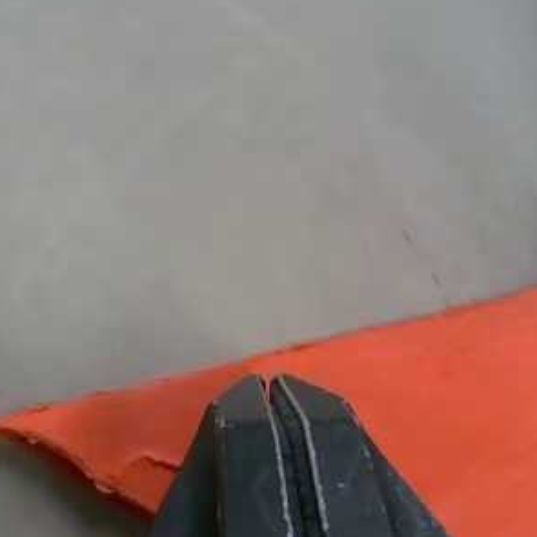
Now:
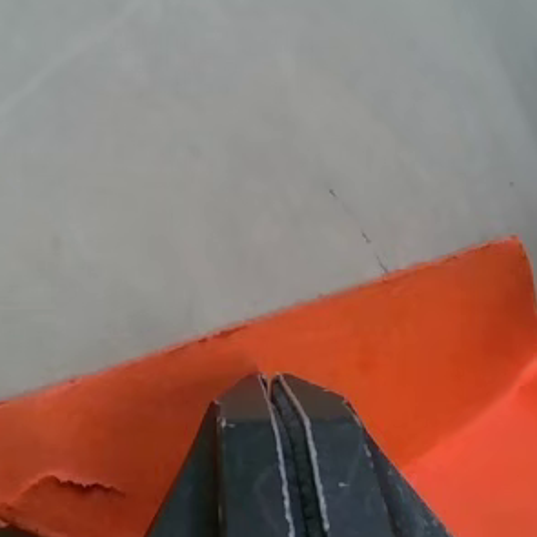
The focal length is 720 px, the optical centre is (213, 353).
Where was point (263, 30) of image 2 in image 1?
[335, 81]
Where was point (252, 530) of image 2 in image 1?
on the gripper
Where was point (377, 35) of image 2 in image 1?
[436, 87]
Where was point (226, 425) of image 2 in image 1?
on the gripper
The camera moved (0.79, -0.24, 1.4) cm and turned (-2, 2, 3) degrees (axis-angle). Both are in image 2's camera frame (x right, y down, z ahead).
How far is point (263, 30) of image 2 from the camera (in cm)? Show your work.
Same point in image 1: (335, 81)
Lens distortion: small
Corrected for the turn = (335, 81) rotated by (2, -2, -3) degrees = (296, 48)
Parallax in x = 296 - 263 = 33 px
Pixels from centre = 296 - 213 = 83 px
Depth = (focal length * move right - pixels from centre * move ahead) / parallax = (720 * 0.79 - 83 * 1.4) / 33 = (568.8 - 116.2) / 33 = 452.6 / 33 = 13.7 cm
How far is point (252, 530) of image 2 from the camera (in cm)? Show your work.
Same point in image 1: it moves with the camera, so can't triangulate
Depth ≈ 6.6 cm
